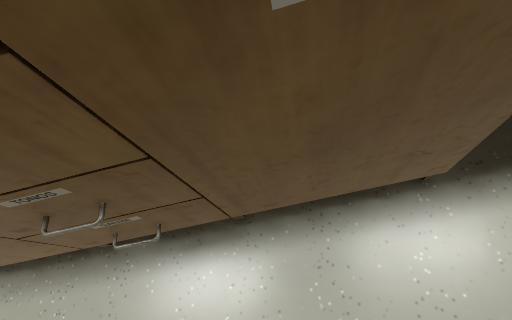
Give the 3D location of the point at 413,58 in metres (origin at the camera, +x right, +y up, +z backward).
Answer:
(0.163, 0.105, -0.272)

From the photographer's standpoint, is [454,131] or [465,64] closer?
[465,64]

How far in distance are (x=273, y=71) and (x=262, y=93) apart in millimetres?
32

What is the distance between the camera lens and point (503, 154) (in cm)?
72.3

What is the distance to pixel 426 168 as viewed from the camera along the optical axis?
588mm

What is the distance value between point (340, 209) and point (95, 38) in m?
0.703

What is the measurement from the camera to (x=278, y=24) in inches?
8.41

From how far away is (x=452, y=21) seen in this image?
23.8cm

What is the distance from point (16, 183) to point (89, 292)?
59.7cm

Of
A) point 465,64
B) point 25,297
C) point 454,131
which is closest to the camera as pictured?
point 465,64

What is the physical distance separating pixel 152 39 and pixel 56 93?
0.112m

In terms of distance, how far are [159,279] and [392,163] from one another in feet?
2.316

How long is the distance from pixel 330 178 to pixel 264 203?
0.173 meters

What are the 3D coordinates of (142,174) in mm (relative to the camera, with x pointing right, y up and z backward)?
(-177, -23, -408)

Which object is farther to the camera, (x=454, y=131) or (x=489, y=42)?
(x=454, y=131)

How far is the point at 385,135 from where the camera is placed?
416 millimetres

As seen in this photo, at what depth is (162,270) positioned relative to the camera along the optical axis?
78.8 centimetres

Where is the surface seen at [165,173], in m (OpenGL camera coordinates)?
(-0.144, -0.021, -0.417)

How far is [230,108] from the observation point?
11.77 inches

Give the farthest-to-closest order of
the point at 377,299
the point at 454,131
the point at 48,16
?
the point at 377,299 → the point at 454,131 → the point at 48,16

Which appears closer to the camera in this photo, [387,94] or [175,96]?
[175,96]

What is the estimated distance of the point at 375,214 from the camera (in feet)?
2.387

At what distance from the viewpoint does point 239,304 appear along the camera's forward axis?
0.705 metres
